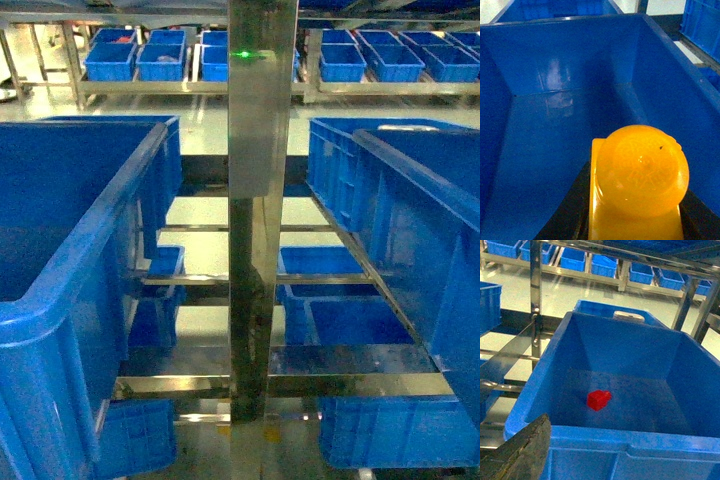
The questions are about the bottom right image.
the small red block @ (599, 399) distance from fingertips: 43 cm
